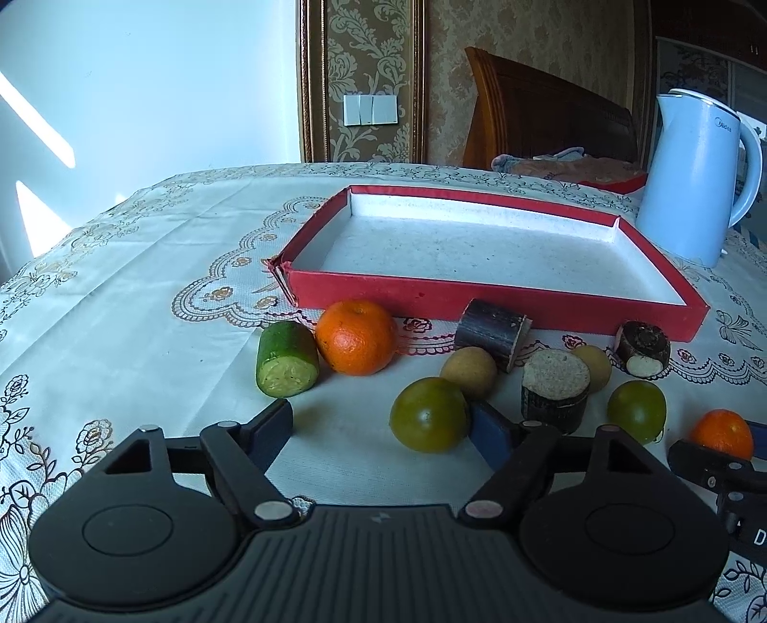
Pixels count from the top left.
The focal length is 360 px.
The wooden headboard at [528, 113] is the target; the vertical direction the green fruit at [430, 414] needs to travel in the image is up.
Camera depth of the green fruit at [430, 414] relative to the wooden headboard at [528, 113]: closer.
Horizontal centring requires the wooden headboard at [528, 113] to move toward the left.
